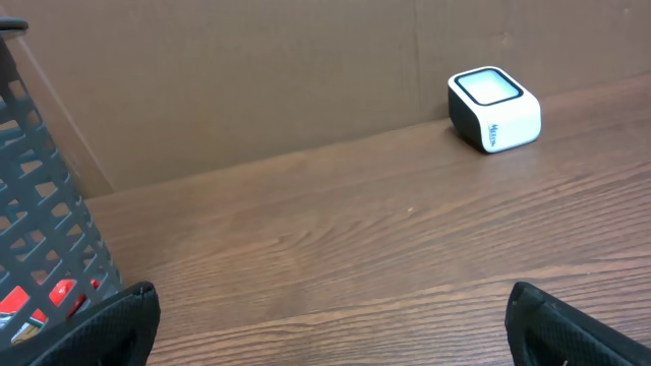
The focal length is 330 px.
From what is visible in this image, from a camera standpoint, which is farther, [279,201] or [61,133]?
[61,133]

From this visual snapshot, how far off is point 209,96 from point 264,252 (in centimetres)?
33.0

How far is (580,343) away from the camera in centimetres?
6.4

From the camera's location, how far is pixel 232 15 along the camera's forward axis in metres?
0.52

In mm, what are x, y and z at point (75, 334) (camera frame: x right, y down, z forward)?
(-51, 30, 66)

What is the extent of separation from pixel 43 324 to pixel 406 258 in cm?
30.1

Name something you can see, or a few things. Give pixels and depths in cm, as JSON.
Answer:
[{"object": "scanner", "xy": [493, 109], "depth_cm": 44.1}]

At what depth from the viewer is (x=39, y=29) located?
0.52m

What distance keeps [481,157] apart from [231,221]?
1.193 feet

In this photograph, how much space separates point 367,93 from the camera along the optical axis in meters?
0.58

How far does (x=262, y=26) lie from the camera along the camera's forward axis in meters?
0.52

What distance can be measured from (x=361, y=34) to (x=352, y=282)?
402 mm

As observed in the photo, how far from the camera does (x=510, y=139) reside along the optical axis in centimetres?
45.5

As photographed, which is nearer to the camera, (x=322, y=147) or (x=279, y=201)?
(x=279, y=201)

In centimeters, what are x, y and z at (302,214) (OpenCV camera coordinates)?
(-3.3, 4.0, 44.1)

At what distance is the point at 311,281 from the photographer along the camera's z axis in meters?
0.33

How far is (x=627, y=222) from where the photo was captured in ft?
1.00

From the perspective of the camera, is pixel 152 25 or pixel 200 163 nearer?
pixel 152 25
